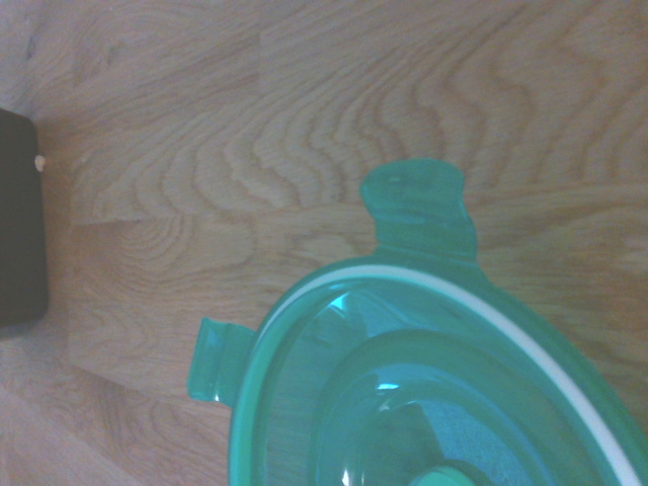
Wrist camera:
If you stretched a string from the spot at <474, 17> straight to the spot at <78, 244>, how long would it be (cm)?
approx. 35.6 cm
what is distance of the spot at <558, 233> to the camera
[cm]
approx. 17.4 cm
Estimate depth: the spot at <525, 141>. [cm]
approx. 18.2 cm
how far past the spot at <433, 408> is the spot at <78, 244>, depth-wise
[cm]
approx. 26.1 cm
